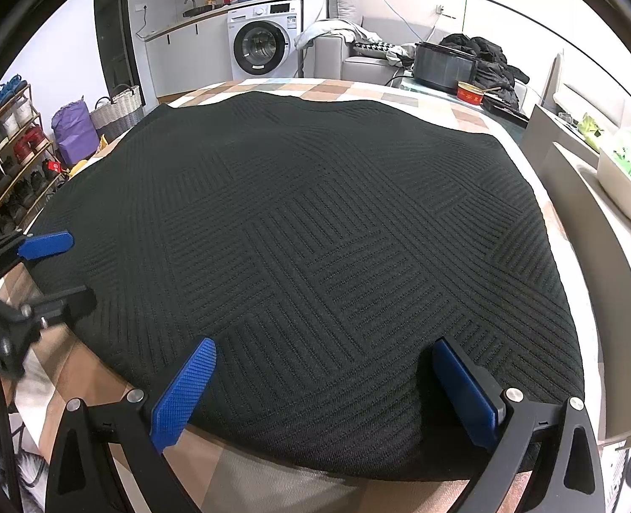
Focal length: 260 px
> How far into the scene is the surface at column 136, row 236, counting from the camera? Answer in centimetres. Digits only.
15.9
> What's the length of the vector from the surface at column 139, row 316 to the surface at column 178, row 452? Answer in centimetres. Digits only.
7.8
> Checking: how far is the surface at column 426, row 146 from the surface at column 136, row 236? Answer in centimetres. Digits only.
27.0
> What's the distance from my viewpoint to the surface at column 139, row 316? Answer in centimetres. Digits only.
11.9
